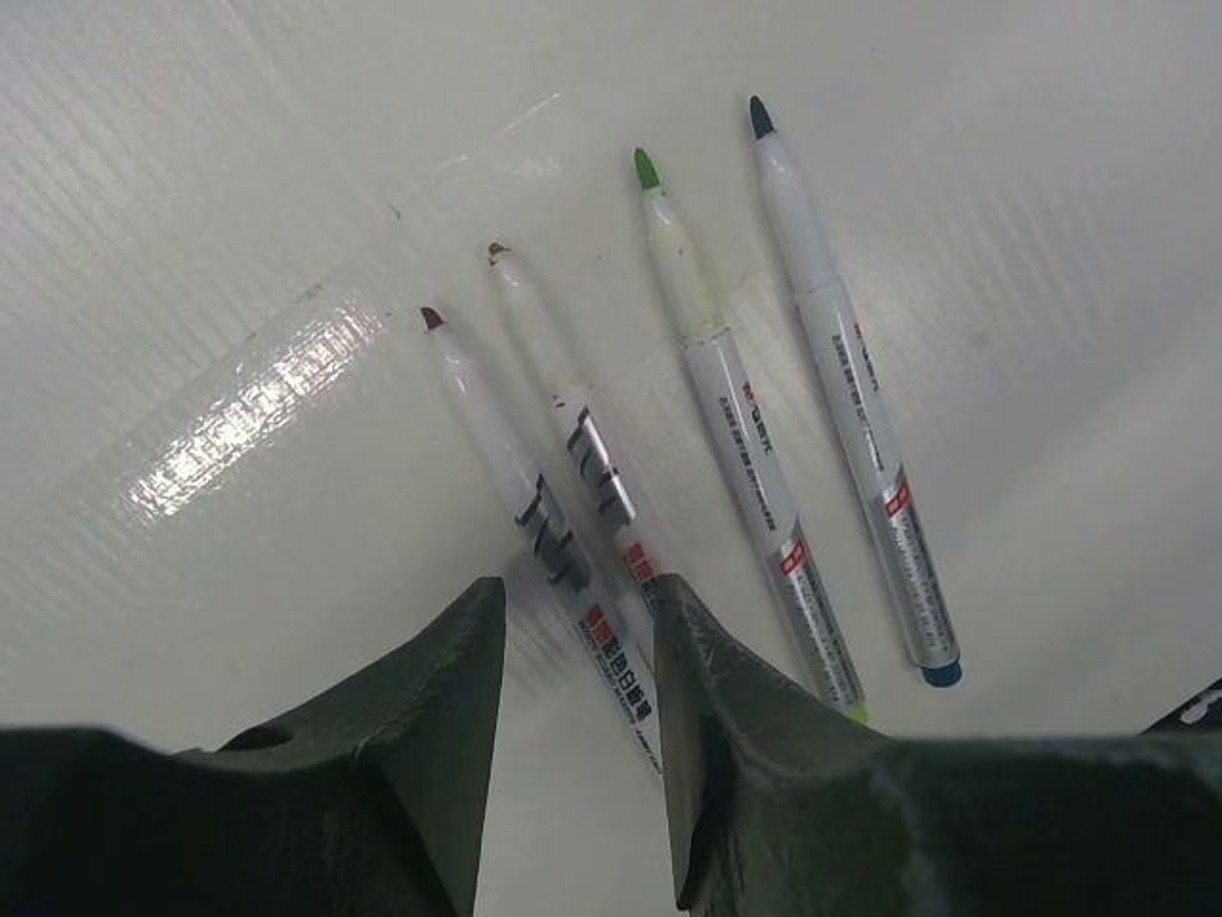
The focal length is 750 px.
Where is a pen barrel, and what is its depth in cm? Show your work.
Position in the image: (715, 363)
Edges: (751, 534), (797, 517)
Apparent size = sqrt((797 - 751)**2 + (534 - 517)**2) = 49 px
Real size ~ 1.0 cm
Depth = focal length * real size / apparent size = 750 * 1.0 / 49 = 15.3 cm
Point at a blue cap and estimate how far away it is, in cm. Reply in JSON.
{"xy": [944, 677], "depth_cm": 17.1}
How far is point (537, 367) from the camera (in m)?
0.141
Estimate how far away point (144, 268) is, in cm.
12.7
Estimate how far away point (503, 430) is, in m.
0.145
